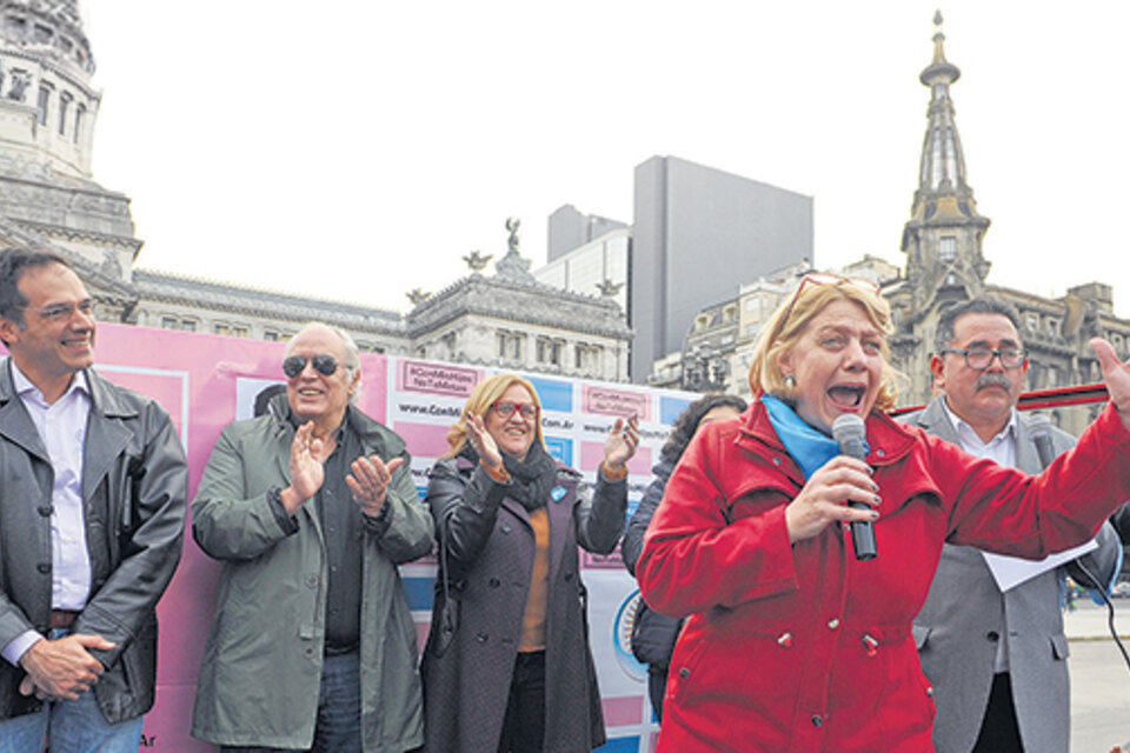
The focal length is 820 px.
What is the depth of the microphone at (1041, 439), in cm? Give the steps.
Edge pixels: (1034, 415), (1046, 467)
Real span across the view ~ 20.5 cm
Span in the image = sqrt((1046 - 1034)**2 + (467 - 415)**2) = 53 px
Depth = focal length * real span / span in the image = 820 * 20.5 / 53 = 317.2 cm
